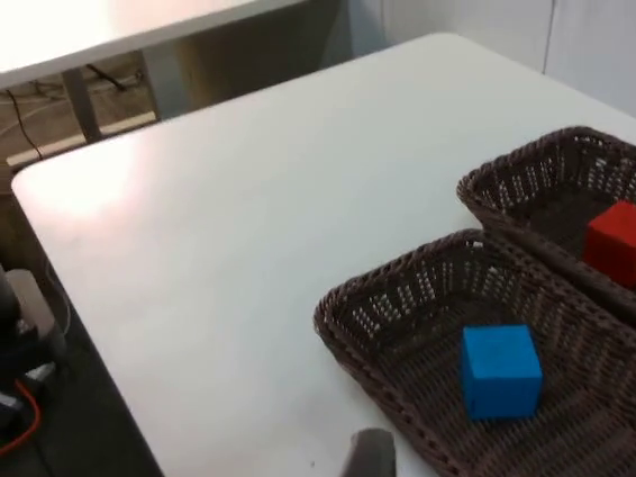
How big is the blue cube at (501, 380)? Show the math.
Actual size ≈ 6.8 cm
Edges: (500, 326), (503, 418)
Size in the image = √((503 - 500)² + (418 - 326)²) = 92 px
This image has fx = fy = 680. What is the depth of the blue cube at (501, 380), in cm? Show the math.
Distance from the camera = focal length × actual size / size in the image = 680 × 6.8 / 92 = 50.3 cm
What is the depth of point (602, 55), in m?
0.873
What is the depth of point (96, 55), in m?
1.063
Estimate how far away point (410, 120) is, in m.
0.889
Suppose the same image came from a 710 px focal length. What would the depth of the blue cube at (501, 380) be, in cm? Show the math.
Distance from the camera = focal length × actual size / size in the image = 710 × 6.8 / 92 = 52.5 cm
